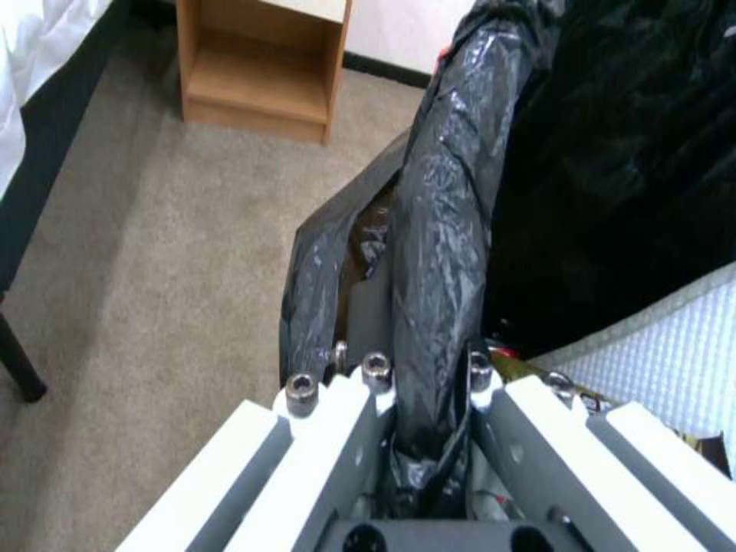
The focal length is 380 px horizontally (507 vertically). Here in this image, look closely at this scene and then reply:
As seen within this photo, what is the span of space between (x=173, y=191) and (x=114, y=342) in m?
0.306

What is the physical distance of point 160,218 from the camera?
2.631 ft

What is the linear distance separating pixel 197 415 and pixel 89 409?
15.9 centimetres

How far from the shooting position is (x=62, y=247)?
703mm

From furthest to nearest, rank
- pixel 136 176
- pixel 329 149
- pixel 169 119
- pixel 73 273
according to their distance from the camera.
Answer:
pixel 329 149 → pixel 169 119 → pixel 136 176 → pixel 73 273

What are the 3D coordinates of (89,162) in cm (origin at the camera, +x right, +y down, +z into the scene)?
(-60.6, -17.7, 81.5)

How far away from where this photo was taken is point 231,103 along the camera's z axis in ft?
3.227

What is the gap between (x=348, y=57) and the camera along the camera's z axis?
135.6cm

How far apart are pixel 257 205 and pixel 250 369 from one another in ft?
1.099

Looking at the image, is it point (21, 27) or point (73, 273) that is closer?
point (21, 27)

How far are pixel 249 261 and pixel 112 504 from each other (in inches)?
15.96

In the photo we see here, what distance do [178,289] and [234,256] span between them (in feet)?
0.416

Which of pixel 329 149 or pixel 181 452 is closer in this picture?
pixel 181 452

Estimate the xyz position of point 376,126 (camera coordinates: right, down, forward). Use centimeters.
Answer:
(3.3, -35.9, 124.2)

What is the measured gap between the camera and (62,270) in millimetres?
682

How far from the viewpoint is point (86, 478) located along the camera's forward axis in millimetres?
545

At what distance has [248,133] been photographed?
102.9 centimetres

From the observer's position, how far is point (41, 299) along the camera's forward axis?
0.645 meters

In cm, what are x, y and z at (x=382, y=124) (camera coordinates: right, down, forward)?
(5.1, -36.9, 125.7)

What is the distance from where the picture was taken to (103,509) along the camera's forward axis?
533 mm

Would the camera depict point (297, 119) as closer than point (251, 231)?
No

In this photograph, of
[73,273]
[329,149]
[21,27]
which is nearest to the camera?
[21,27]

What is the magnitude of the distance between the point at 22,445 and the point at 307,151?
76.6cm
